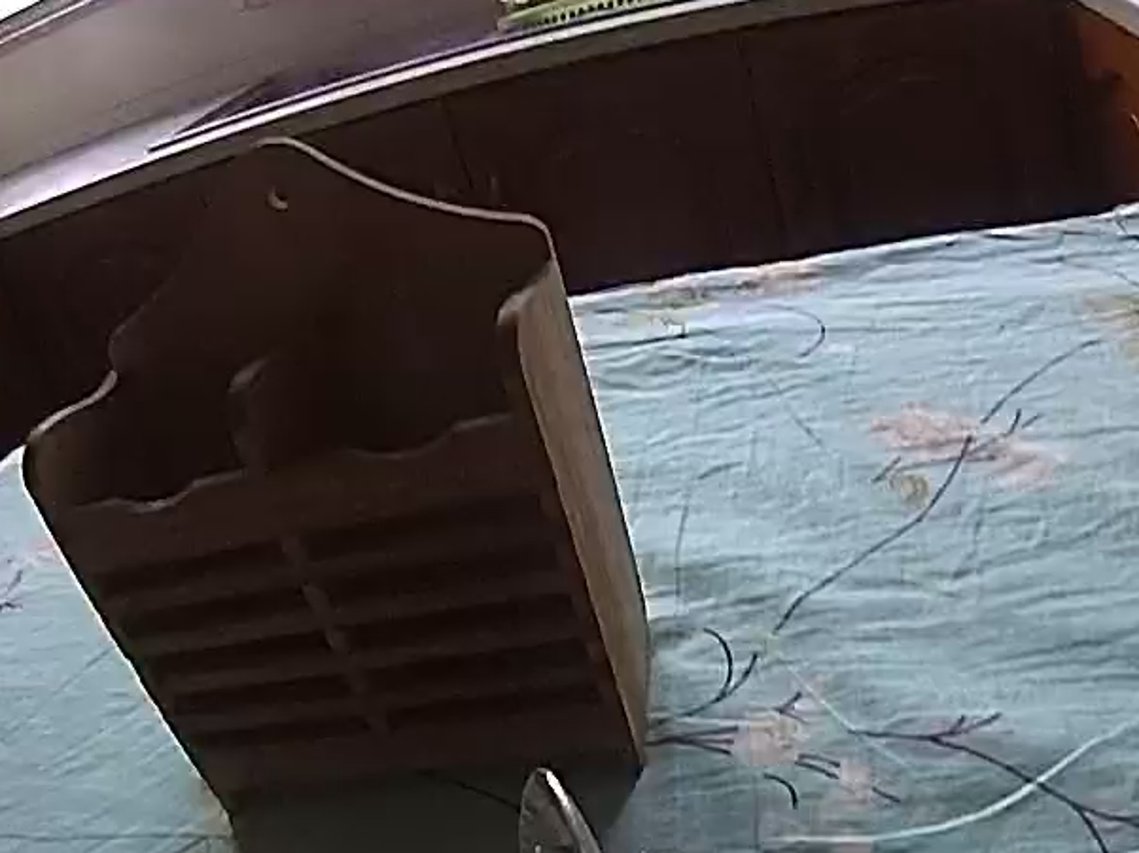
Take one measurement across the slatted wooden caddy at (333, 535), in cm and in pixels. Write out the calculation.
Real span ≈ 17.3 cm
Edges: (241, 159), (392, 773)
Apparent span = √((392 - 241)² + (773 - 159)²) = 632 px
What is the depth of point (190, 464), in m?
0.317
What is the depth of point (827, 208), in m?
1.177
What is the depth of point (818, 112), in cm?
111.9
